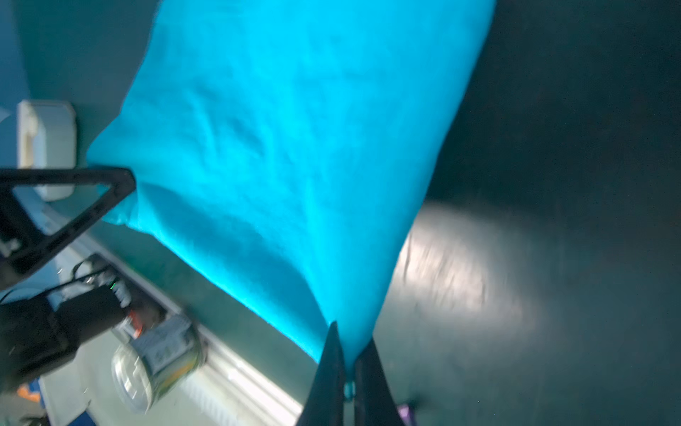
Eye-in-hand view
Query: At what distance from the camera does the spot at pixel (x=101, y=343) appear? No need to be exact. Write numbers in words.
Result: forty-seven centimetres
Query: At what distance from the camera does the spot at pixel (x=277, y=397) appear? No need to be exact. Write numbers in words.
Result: twenty-five centimetres
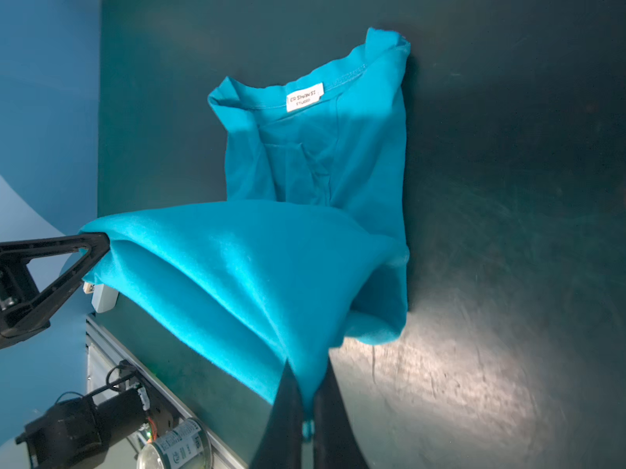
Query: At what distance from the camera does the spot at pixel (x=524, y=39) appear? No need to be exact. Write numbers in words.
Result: seventeen centimetres
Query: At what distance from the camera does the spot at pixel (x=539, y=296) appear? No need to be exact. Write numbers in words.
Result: seventeen centimetres
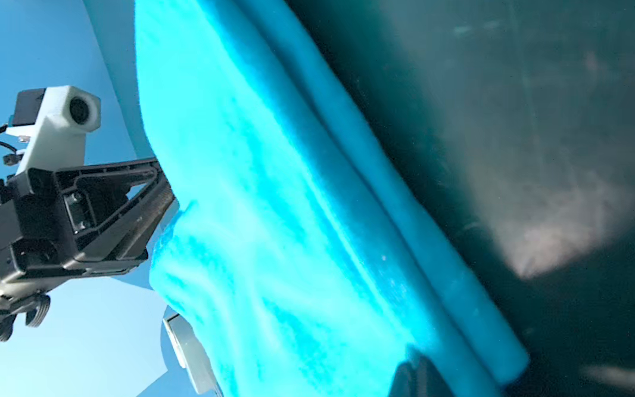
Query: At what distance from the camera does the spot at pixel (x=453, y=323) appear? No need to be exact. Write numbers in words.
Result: eight centimetres
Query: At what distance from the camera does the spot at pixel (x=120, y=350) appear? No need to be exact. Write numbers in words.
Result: seventy-eight centimetres
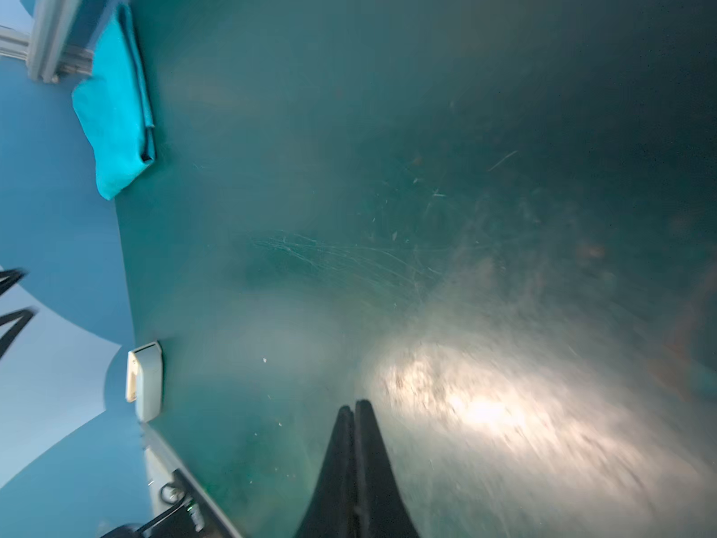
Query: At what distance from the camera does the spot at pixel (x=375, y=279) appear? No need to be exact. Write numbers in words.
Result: twenty-one centimetres
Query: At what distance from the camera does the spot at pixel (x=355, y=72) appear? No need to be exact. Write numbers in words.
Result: twenty centimetres
